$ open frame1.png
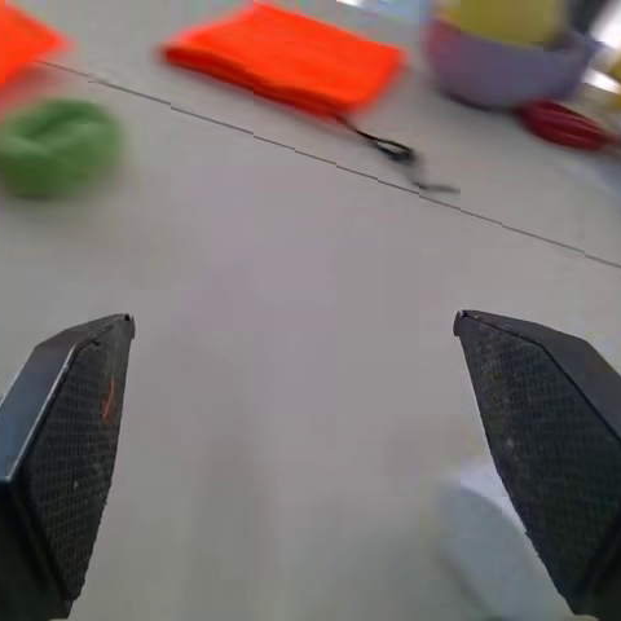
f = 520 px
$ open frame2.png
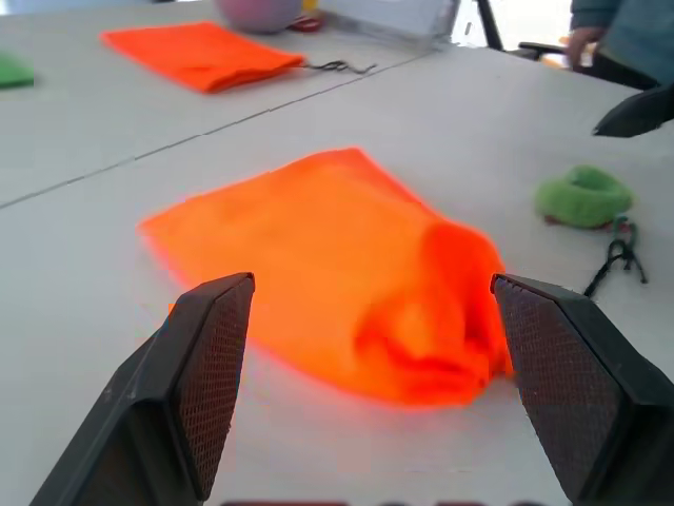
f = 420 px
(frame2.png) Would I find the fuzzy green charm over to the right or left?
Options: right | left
right
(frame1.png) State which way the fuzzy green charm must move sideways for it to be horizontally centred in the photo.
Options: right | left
right
